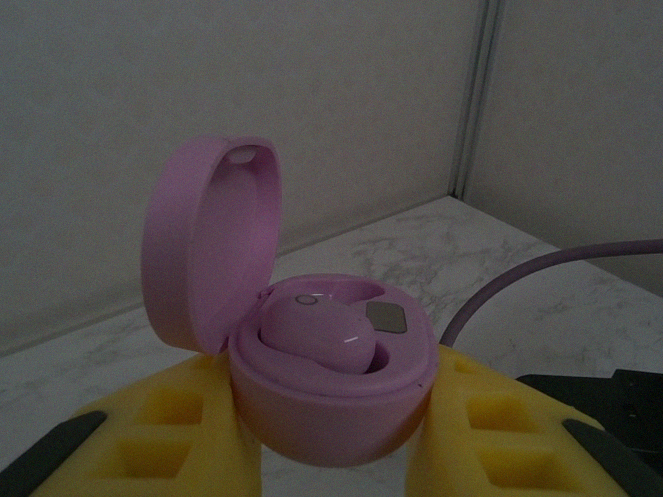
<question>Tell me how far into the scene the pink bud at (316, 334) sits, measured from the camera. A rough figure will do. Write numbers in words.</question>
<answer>Seven centimetres.</answer>
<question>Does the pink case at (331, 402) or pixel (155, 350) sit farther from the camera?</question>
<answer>Pixel (155, 350).</answer>
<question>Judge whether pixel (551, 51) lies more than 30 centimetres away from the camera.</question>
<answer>Yes.</answer>
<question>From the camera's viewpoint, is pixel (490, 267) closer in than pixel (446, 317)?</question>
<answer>No.</answer>
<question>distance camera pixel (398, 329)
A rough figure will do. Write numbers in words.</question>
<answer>Eight centimetres.</answer>
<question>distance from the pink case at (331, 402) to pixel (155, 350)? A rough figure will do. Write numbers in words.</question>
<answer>Fifty-two centimetres.</answer>
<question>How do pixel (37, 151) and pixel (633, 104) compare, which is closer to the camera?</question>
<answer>Pixel (37, 151).</answer>
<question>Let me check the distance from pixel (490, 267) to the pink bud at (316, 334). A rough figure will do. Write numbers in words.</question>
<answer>Sixty-six centimetres.</answer>
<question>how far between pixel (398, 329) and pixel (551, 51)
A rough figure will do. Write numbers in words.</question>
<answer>Eighty centimetres.</answer>
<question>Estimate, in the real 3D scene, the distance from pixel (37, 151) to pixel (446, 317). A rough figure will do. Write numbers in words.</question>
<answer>Fifty-five centimetres.</answer>
